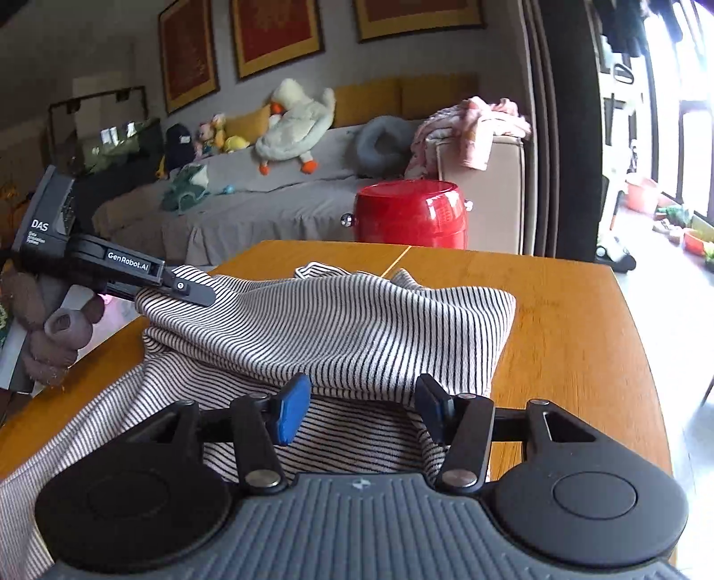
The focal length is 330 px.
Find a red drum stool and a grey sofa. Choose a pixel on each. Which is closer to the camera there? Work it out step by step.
Red drum stool: pixel (411, 214), depth ≈ 63.7 cm
Grey sofa: pixel (268, 201), depth ≈ 135.7 cm
Comparison: 63.7 < 135.7
Answer: red drum stool
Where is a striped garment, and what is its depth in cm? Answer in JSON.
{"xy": [339, 321], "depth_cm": 19.7}
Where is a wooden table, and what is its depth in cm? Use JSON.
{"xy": [580, 335], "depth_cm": 23.3}
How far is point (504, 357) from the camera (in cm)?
22.9
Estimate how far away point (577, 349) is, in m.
0.220
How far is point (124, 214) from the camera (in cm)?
184.7
